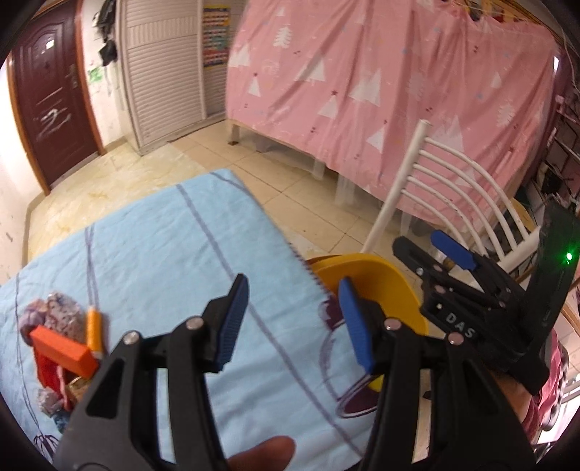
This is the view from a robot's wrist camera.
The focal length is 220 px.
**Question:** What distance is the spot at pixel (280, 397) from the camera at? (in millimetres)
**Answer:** 145 mm.

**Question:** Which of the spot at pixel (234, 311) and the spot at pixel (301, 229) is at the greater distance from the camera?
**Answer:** The spot at pixel (301, 229).

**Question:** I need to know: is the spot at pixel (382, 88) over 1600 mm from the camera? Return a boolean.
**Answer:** False

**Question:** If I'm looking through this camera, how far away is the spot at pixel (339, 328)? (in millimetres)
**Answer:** 193 mm.

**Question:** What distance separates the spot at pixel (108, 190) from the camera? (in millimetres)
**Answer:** 1336 mm.

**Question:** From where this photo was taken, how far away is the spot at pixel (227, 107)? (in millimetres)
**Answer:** 1572 mm.

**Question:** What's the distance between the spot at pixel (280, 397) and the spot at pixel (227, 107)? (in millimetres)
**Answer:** 1896 mm.

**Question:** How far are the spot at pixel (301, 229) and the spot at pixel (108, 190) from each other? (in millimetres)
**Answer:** 1588 mm.

